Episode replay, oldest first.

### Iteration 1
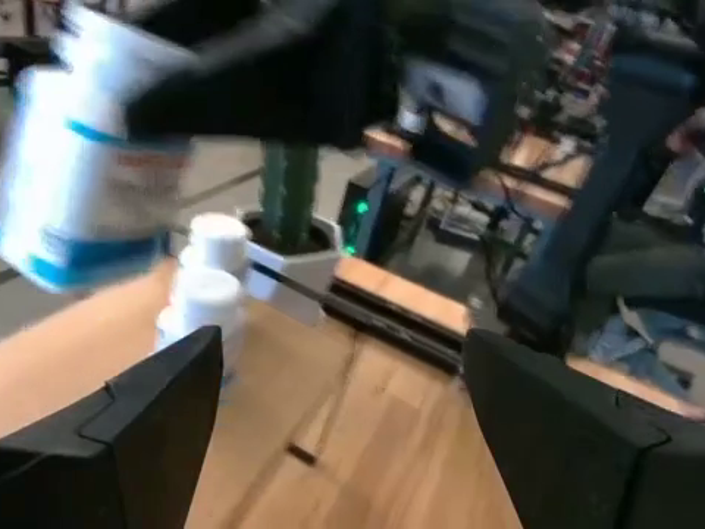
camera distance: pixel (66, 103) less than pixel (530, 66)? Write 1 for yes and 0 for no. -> 1
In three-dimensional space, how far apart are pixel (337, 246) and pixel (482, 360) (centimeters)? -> 46.7 cm

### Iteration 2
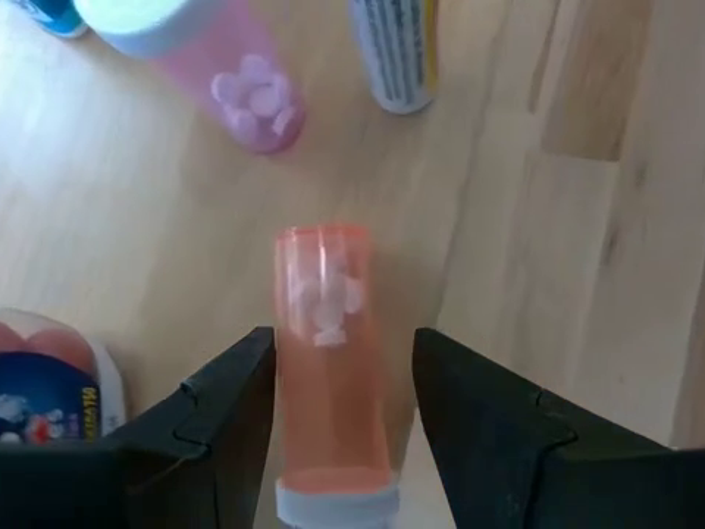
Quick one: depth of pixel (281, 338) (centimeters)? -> 10.6 cm
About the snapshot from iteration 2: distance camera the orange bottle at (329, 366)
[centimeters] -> 10.3 cm
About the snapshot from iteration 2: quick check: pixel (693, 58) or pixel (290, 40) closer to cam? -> pixel (290, 40)
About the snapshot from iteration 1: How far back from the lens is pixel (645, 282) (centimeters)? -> 164.1 cm
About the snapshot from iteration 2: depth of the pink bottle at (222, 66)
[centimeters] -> 9.3 cm
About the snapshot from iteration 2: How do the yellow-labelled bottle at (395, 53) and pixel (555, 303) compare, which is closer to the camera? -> the yellow-labelled bottle at (395, 53)
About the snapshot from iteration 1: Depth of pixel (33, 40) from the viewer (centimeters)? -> 265.3 cm
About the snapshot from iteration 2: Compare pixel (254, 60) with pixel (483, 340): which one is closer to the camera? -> pixel (254, 60)
